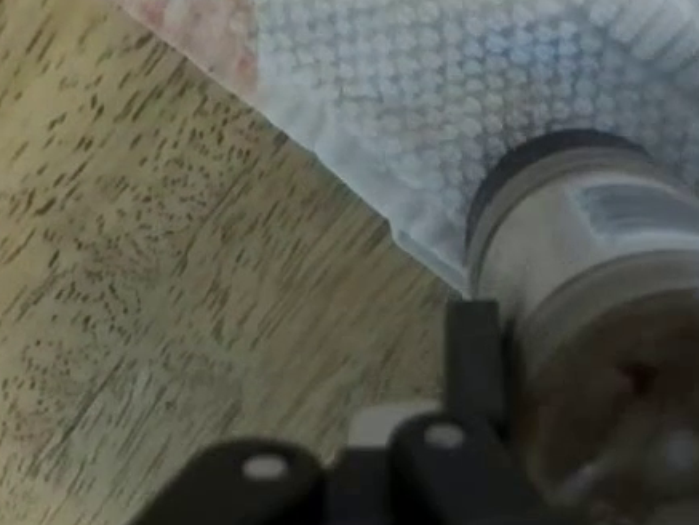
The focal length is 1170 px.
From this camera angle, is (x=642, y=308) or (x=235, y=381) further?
(x=235, y=381)

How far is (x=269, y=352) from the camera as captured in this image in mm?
281

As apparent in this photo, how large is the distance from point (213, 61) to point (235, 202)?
0.111 feet

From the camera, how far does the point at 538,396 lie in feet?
0.483

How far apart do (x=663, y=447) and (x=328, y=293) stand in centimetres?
13.3

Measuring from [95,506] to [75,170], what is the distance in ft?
0.303

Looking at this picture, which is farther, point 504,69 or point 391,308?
point 391,308

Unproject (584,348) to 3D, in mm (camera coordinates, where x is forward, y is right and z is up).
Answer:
(145, 30, -11)

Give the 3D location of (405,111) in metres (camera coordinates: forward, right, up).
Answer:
(0.243, 0.012, 0.032)

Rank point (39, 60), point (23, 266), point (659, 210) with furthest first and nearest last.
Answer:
point (23, 266) → point (39, 60) → point (659, 210)

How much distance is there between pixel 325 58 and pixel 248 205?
0.137 feet

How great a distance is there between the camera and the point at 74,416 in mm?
300

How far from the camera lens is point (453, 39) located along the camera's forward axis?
9.12 inches

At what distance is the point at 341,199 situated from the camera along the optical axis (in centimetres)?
26.0

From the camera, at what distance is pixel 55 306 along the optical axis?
287 millimetres

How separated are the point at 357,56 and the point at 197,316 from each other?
3.05 inches

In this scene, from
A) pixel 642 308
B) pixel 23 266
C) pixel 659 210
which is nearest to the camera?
pixel 642 308

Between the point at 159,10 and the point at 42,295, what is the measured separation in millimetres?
80

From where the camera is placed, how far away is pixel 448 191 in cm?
24.8

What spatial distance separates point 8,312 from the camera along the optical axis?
29.1cm

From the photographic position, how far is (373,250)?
0.264 m

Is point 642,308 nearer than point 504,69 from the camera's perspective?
Yes

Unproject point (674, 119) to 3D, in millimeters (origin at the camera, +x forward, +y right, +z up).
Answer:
(234, 66, 29)
